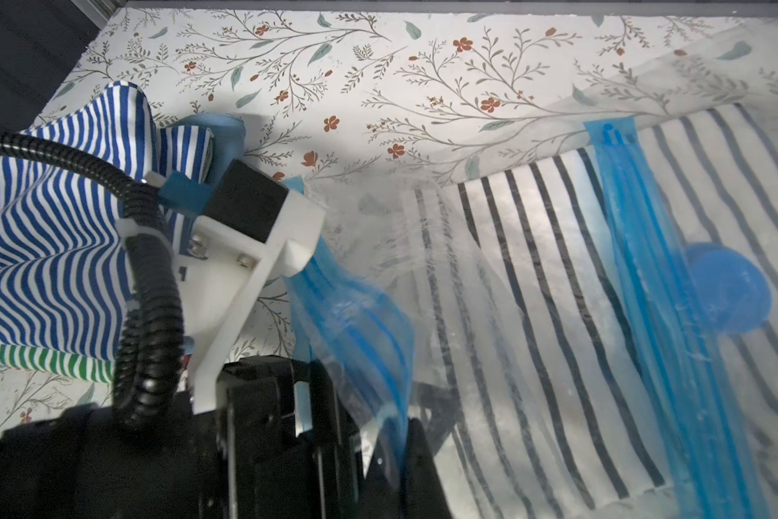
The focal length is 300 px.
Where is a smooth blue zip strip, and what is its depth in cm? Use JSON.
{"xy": [719, 496], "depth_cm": 13.7}
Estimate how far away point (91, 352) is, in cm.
19.0
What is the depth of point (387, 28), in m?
0.331
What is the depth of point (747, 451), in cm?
14.1
